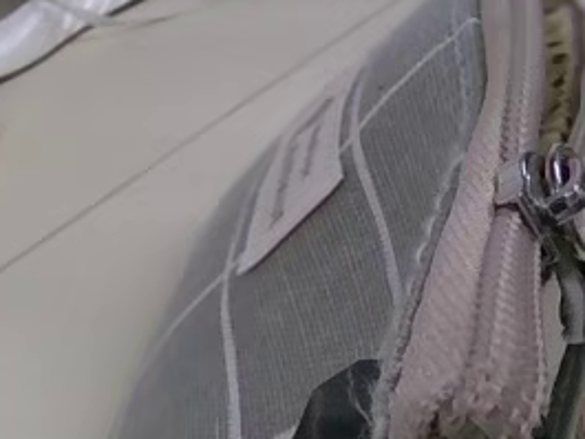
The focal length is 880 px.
Less than 14 cm from the camera: is that where point (45, 215) is? Write 1 for yes and 0 for no.

0

Is point (5, 230) nearer to the camera than the small white label @ (294, 186), or the other way round?

The small white label @ (294, 186), it seems.

If I'm looking through this camera, how far away is point (524, 296)?

Depth: 7.0 cm.

Please report the distance between the lens and point (449, 356).

About 6.4 cm.

Find the depth of point (91, 199).

It's about 30.4 cm away.

I wonder if point (550, 36) is further away from the camera than point (1, 263). Write 1 for yes and 0 for no.

0

How far is it from the small white label @ (294, 186) over to point (550, 36)?

Roughly 5.5 cm.

